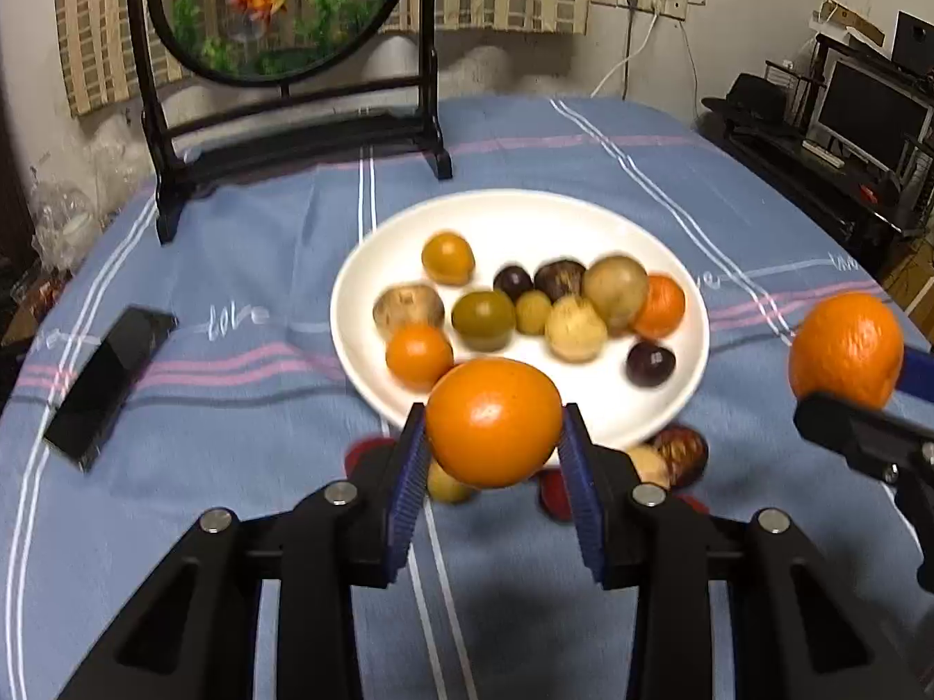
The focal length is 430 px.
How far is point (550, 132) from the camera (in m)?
0.55
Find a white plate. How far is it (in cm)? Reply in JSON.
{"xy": [529, 228], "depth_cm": 36.5}
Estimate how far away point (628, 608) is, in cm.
16.0
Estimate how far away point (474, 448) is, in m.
0.10
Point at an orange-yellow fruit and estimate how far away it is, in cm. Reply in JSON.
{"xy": [494, 414], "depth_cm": 9.8}
